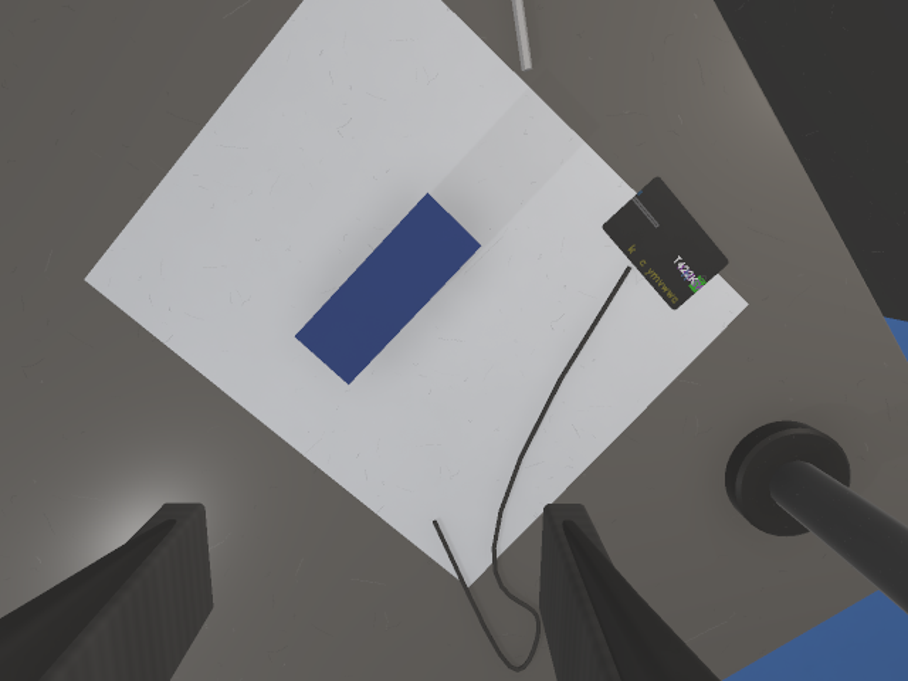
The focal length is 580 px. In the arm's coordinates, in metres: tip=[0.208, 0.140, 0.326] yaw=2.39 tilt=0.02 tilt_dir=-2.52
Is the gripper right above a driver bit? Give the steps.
Driver bit: pixel (522, 34)
Spot straight below the gripper: (428, 296)
Error right in the image ≈ 0.063 m
Error up in the image ≈ 0.180 m
Image right, in the arm's axes = (cos(yaw), sin(yaw)) = (cos(2.39), sin(2.39)) = (-0.731, 0.683)
Image up, in the arm's axes = (-sin(yaw), cos(yaw)) = (-0.683, -0.731)
Move = error right · image right + error up · image up = 0.063 · (-0.731, 0.683) + 0.180 · (-0.683, -0.731) = (-0.169, -0.089) m
Goal = tip + move = (0.208, 0.140) + (-0.169, -0.089) = (0.039, 0.051) m
Length of the move = √((-0.169)² + (-0.089)²) = 0.191 m
Lined up (within 0.02 m)? 0.191 ≥ 0.02, so no
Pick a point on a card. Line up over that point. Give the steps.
Card: pixel (666, 243)
Spot straight below the gripper: (428, 296)
Error right in the image ≈ 0.174 m
Error up in the image ≈ 0.042 m
Image right, in the arm's axes = (cos(yaw), sin(yaw)) = (cos(2.39), sin(2.39)) = (-0.731, 0.683)
Image up, in the arm's axes = (-sin(yaw), cos(yaw)) = (-0.683, -0.731)
Move = error right · image right + error up · image up = 0.174 · (-0.731, 0.683) + 0.042 · (-0.683, -0.731) = (-0.156, 0.088) m
Goal = tip + move = (0.208, 0.140) + (-0.156, 0.088) = (0.052, 0.228) m
Length of the move = √((-0.156)² + 0.088²) = 0.179 m
Lined up to begin with (within 0.02 m)? 0.179 ≥ 0.02, so no
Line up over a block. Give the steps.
Block: pixel (388, 288)
Spot straight below the gripper: (428, 296)
Error right in the image ≈ -0.025 m
Error up in the image ≈ 0.012 m
Image right, in the arm's axes = (cos(yaw), sin(yaw)) = (cos(2.39), sin(2.39)) = (-0.731, 0.683)
Image up, in the arm's axes = (-sin(yaw), cos(yaw)) = (-0.683, -0.731)
Move = error right · image right + error up · image up = -0.025 · (-0.731, 0.683) + 0.012 · (-0.683, -0.731) = (0.010, -0.026) m
Goal = tip + move = (0.208, 0.140) + (0.010, -0.026) = (0.218, 0.114) m
Length of the move = √(0.010² + (-0.026)²) = 0.028 m
Lined up to begin with (within 0.02 m)? 0.028 ≥ 0.02, so no
